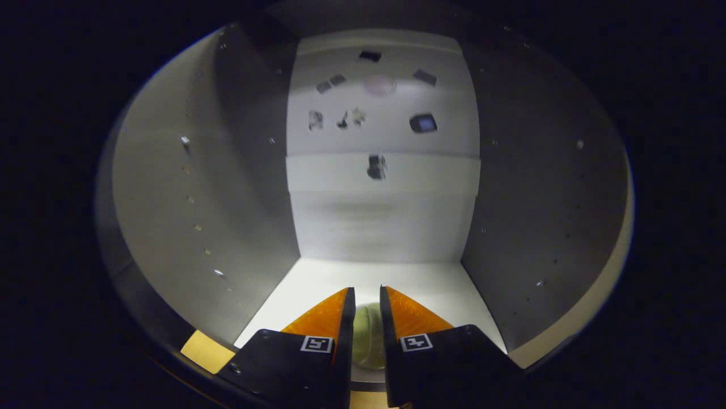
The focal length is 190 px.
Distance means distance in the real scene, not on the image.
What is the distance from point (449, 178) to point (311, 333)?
30.7 cm

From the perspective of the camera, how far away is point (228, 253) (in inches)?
6.84

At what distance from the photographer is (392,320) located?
91mm

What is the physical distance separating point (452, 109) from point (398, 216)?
0.24 m

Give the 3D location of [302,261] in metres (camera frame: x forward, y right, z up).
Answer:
(0.353, -0.136, -0.115)

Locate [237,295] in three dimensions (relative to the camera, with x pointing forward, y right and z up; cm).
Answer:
(17.3, -17.0, -12.3)

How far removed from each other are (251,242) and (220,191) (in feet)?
0.31

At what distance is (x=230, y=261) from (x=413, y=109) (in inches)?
14.72

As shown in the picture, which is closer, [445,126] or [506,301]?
[506,301]

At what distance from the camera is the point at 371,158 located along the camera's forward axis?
0.29 meters

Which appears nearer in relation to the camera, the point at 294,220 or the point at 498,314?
the point at 498,314

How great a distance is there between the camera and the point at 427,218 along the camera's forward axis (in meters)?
0.32

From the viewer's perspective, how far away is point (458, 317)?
0.681 ft

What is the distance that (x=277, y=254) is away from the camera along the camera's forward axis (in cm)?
28.2

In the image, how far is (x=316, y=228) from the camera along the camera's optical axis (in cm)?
34.1

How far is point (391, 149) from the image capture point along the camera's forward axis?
0.942 feet

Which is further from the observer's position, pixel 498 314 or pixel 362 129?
pixel 362 129

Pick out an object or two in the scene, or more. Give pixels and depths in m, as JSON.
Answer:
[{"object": "cabinet floor", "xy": [420, 281], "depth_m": 0.299}]
